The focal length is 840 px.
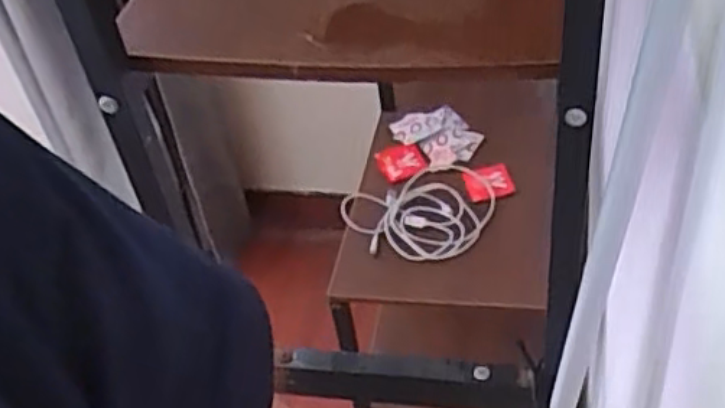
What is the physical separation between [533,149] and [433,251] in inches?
10.06

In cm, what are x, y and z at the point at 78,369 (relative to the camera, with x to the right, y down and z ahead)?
(-9.4, 5.5, 28.6)

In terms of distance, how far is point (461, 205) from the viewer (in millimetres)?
1116

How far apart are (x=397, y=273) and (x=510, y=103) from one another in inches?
12.91

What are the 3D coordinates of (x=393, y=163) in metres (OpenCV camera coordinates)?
(0.045, -0.058, 1.214)

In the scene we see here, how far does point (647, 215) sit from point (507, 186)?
61.3 centimetres

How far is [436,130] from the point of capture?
1.244 metres

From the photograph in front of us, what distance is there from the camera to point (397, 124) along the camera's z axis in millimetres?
1275

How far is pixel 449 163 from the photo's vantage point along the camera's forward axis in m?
1.198

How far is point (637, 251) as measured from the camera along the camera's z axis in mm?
571

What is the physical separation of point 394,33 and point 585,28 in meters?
0.518

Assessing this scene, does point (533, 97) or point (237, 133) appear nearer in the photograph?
point (533, 97)

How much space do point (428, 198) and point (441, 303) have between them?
17.3cm

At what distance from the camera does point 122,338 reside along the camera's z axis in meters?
0.313

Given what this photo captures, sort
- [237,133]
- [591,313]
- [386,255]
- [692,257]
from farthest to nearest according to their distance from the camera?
1. [237,133]
2. [386,255]
3. [591,313]
4. [692,257]

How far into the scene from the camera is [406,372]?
66.5 centimetres

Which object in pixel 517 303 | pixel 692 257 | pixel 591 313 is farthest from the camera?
pixel 517 303

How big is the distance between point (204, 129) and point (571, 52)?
1.012 meters

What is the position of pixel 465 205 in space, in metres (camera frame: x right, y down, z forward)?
(0.138, 0.002, 1.119)

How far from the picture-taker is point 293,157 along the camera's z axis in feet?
5.869

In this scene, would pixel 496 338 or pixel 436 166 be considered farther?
pixel 436 166

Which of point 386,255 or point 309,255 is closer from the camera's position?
point 386,255

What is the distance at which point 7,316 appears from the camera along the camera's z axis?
264 mm
